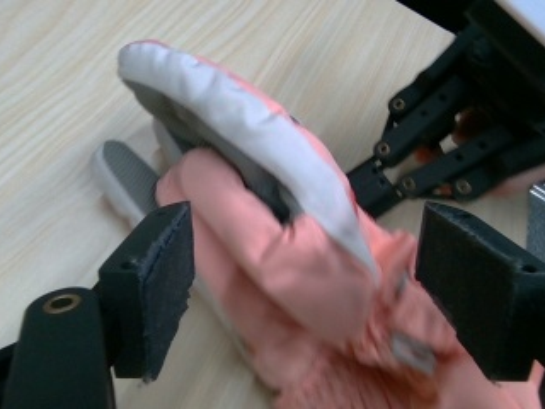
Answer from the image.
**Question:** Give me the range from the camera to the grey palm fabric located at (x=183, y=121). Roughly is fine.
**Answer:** Roughly 0.17 metres from the viewpoint.

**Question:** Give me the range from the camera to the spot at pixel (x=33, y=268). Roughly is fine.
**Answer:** Roughly 0.17 metres from the viewpoint.

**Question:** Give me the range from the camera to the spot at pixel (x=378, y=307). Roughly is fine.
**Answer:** Roughly 0.15 metres from the viewpoint.

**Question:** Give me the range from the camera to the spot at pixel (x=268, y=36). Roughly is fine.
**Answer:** Roughly 0.29 metres from the viewpoint.

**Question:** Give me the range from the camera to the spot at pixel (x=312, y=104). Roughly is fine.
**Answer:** Roughly 0.27 metres from the viewpoint.

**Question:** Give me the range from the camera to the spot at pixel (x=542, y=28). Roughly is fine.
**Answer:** Roughly 0.12 metres from the viewpoint.

